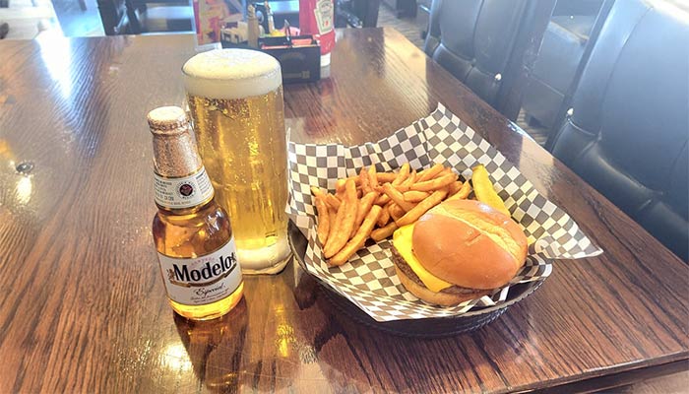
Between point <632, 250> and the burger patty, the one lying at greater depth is point <632, 250>.
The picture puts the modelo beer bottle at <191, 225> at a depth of 19 inches.
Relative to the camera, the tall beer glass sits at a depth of 21 inches.
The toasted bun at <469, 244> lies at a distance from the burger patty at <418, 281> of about 2 inches.
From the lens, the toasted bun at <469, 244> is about 21 inches away.
